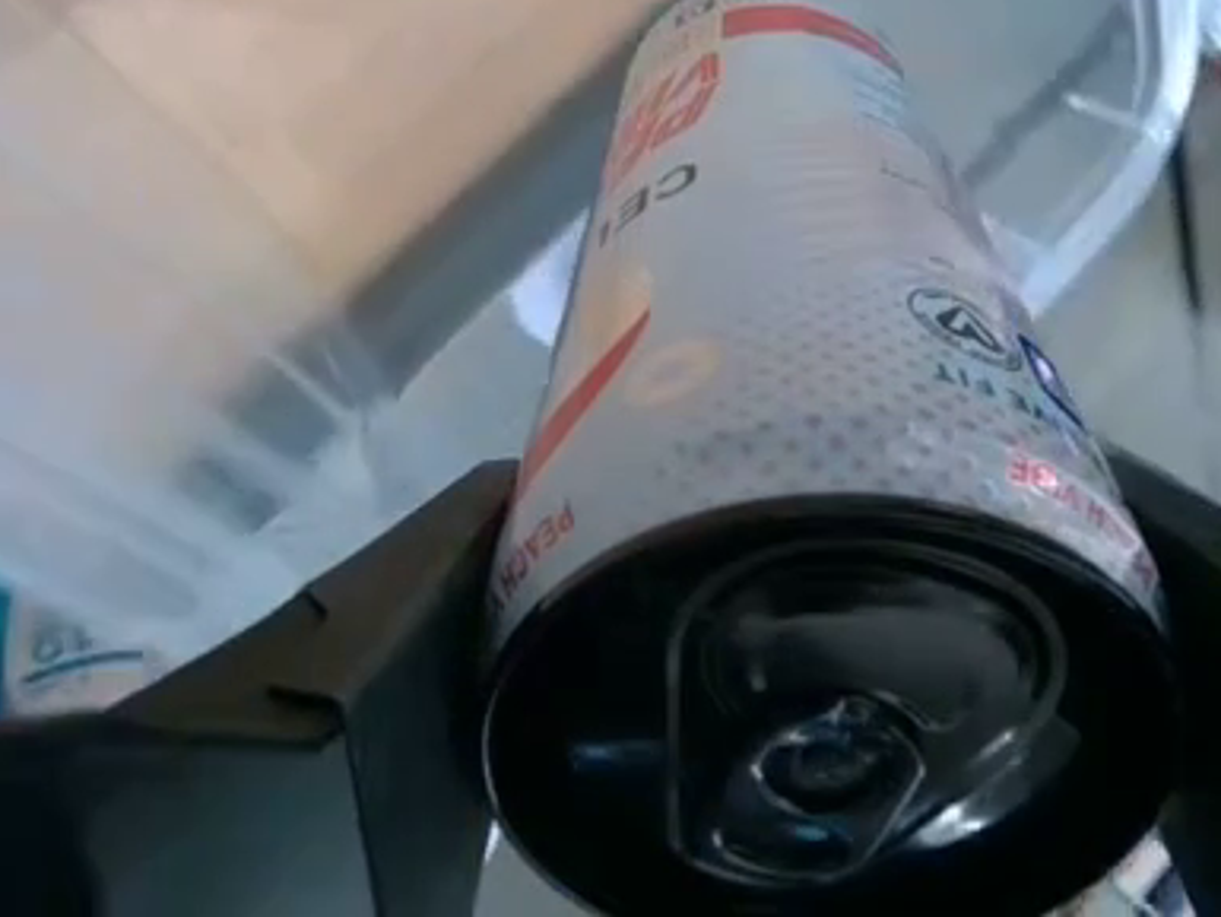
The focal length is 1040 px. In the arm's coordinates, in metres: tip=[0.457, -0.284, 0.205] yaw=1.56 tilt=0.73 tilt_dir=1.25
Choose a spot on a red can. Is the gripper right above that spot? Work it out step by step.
Red can: at (816, 252)
Going straight down, the gripper lands at: (784, 525)
Error right in the image ≈ 0.008 m
Error up in the image ≈ 0.027 m
Image right, in the arm's axes = (cos(yaw), sin(yaw)) = (cos(1.56), sin(1.56)) = (0.011, 1.000)
Image up, in the arm's axes = (-sin(yaw), cos(yaw)) = (-1.000, 0.011)
Move = error right × image right + error up × image up = 0.008 × (0.011, 1.000) + 0.027 × (-1.000, 0.011) = (-0.027, 0.008) m
Goal = tip + move = (0.457, -0.284) + (-0.027, 0.008) = (0.430, -0.276) m
Length of the move = √((-0.027)² + 0.008²) = 0.028 m
Lined up (within 0.02 m)? 0.028 ≥ 0.02, so no
